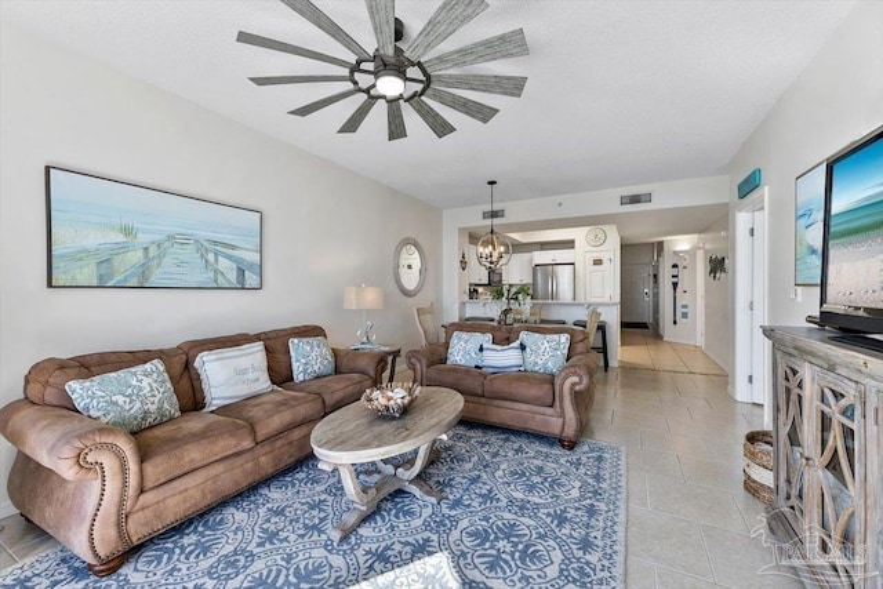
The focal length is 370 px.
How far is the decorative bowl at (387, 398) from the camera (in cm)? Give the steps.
Edges: (361, 399), (416, 399)
Physical size ≈ 33.2 cm
Size in the image = 416 − 361 = 55 px
Depth = focal length × physical size ÷ size in the image = 370 × 33.2 ÷ 55 = 223.3 cm
